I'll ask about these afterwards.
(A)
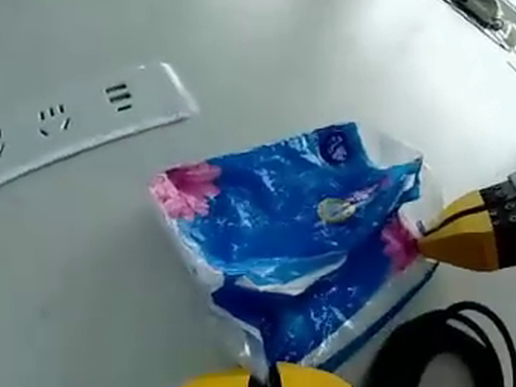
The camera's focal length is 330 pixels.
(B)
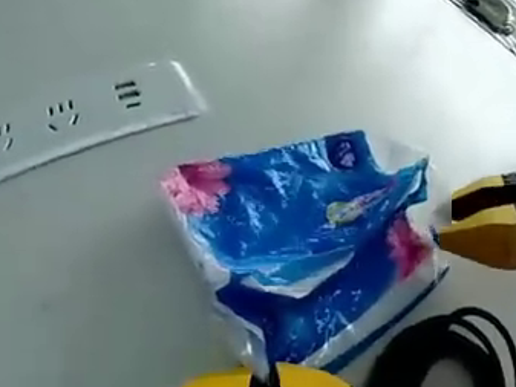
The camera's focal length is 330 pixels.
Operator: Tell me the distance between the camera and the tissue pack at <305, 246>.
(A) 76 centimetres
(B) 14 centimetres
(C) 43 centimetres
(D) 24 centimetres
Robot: (B)
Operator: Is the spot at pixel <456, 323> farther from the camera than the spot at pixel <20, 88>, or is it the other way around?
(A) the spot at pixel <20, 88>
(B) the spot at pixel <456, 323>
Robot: (A)
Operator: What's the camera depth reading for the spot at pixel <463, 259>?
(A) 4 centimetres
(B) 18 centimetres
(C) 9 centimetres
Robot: (B)
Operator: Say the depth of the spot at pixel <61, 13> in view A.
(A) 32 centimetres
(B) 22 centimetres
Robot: (B)
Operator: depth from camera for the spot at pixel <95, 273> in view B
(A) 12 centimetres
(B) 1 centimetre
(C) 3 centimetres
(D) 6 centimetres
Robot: (A)
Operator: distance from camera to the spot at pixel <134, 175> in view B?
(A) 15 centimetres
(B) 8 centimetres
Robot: (A)
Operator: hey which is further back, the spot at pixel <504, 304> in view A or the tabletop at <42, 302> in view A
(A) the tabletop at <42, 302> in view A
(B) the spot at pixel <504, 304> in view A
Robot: (B)
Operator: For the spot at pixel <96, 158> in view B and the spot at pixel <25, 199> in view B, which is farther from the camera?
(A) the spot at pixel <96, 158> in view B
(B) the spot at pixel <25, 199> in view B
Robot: (A)
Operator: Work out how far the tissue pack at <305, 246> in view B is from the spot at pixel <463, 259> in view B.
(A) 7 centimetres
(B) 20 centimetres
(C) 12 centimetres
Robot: (C)
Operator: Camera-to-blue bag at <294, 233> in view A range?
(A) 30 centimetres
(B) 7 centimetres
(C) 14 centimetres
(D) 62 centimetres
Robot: (C)
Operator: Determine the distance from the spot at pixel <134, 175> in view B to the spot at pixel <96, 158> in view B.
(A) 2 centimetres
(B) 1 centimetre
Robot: (A)
